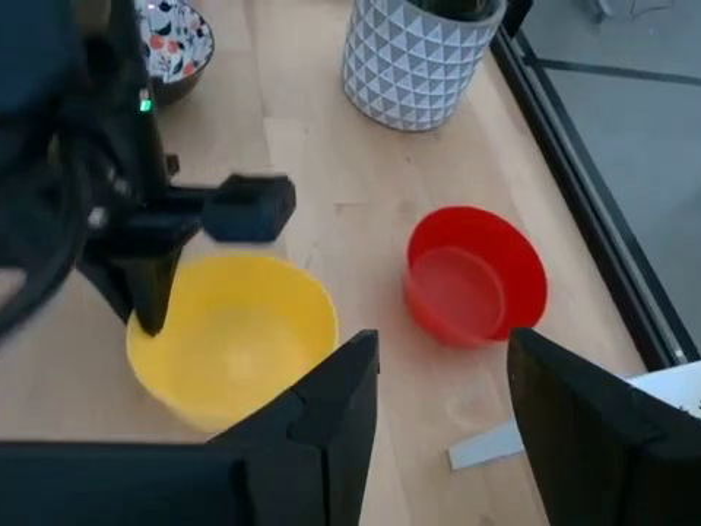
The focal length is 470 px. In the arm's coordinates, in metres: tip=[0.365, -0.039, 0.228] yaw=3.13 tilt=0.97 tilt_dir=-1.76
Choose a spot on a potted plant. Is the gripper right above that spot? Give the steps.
Potted plant: at (418, 41)
Spot straight below the gripper: (315, 490)
Error right in the picture: about 0.039 m
Error up in the picture: about 0.327 m
Picture right, in the arm's axes = (cos(yaw), sin(yaw)) = (cos(3.13), sin(3.13)) = (-1.000, 0.012)
Picture up, in the arm's axes = (-sin(yaw), cos(yaw)) = (-0.012, -1.000)
Move = error right * picture right + error up * picture up = 0.039 * (-1.000, 0.012) + 0.327 * (-0.012, -1.000) = (-0.043, -0.327) m
Target = tip + move = (0.365, -0.039) + (-0.043, -0.327) = (0.322, -0.366) m
Distance to move = sqrt((-0.043)^2 + (-0.327)^2) = 0.330 m
Lined up (within 0.02 m)? 0.330 >= 0.02, so no
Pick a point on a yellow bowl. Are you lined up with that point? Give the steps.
Yellow bowl: at (247, 336)
Spot straight below the gripper: (315, 490)
Error right in the picture: about -0.057 m
Error up in the picture: about 0.090 m
Picture right, in the arm's axes = (cos(yaw), sin(yaw)) = (cos(3.13), sin(3.13)) = (-1.000, 0.012)
Picture up, in the arm's axes = (-sin(yaw), cos(yaw)) = (-0.012, -1.000)
Move = error right * picture right + error up * picture up = -0.057 * (-1.000, 0.012) + 0.090 * (-0.012, -1.000) = (0.056, -0.091) m
Target = tip + move = (0.365, -0.039) + (0.056, -0.091) = (0.421, -0.130) m
Distance to move = sqrt(0.056^2 + (-0.091)^2) = 0.107 m
Lined up (within 0.02 m)? 0.107 >= 0.02, so no
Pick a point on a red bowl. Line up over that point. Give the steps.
Red bowl: at (473, 275)
Spot straight below the gripper: (315, 490)
Error right in the picture: about 0.120 m
Error up in the picture: about 0.177 m
Picture right, in the arm's axes = (cos(yaw), sin(yaw)) = (cos(3.13), sin(3.13)) = (-1.000, 0.012)
Picture up, in the arm's axes = (-sin(yaw), cos(yaw)) = (-0.012, -1.000)
Move = error right * picture right + error up * picture up = 0.120 * (-1.000, 0.012) + 0.177 * (-0.012, -1.000) = (-0.122, -0.176) m
Target = tip + move = (0.365, -0.039) + (-0.122, -0.176) = (0.243, -0.215) m
Distance to move = sqrt((-0.122)^2 + (-0.176)^2) = 0.214 m
Lined up before moving (within 0.02 m)? 0.214 >= 0.02, so no
